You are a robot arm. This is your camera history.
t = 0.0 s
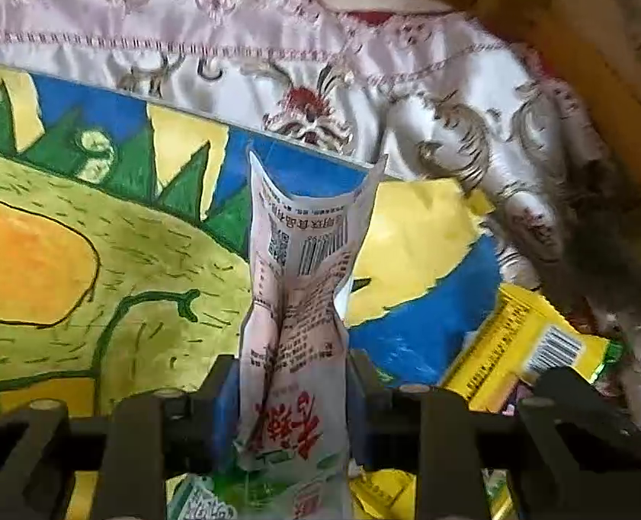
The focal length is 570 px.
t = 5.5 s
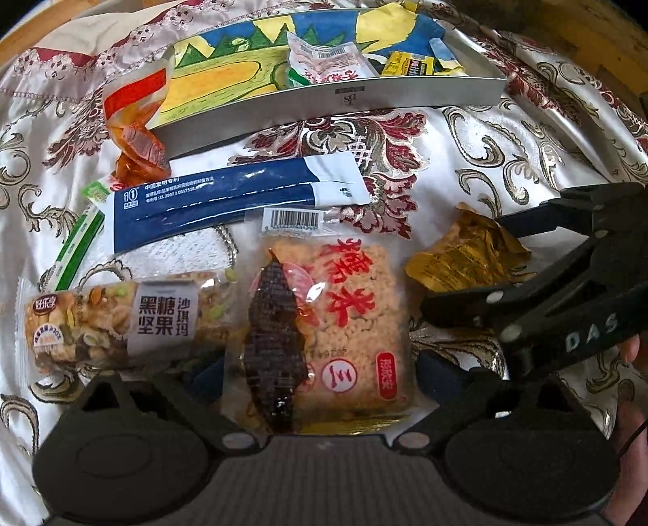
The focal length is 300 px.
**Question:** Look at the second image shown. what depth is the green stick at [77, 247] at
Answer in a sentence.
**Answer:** The camera is 16.2 centimetres from the green stick at [77, 247].

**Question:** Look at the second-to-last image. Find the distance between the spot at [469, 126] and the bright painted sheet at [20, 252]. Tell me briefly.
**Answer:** Roughly 33.3 centimetres.

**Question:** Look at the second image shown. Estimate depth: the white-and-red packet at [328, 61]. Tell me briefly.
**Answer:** Close to 26.3 centimetres.

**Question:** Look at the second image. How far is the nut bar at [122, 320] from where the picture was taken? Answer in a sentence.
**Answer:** The nut bar at [122, 320] sits about 12.1 centimetres away.

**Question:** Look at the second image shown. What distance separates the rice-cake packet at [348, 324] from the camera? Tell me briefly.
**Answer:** Roughly 14.7 centimetres from the viewpoint.

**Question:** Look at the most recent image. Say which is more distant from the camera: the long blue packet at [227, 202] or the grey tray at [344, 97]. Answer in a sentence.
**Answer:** The grey tray sits farther back.

